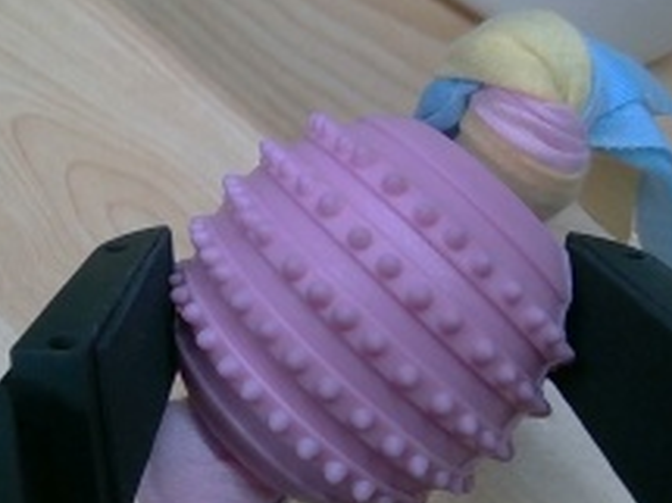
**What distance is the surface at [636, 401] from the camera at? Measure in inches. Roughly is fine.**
The surface at [636, 401] sits about 3 in away.

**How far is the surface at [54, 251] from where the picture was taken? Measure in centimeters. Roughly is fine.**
20 cm, roughly.

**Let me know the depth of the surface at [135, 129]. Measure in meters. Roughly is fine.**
Roughly 0.22 m from the viewpoint.

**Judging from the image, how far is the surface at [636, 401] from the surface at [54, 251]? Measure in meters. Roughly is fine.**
Estimated: 0.17 m.

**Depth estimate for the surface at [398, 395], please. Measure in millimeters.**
It's about 82 mm away.

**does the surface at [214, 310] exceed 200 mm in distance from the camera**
no

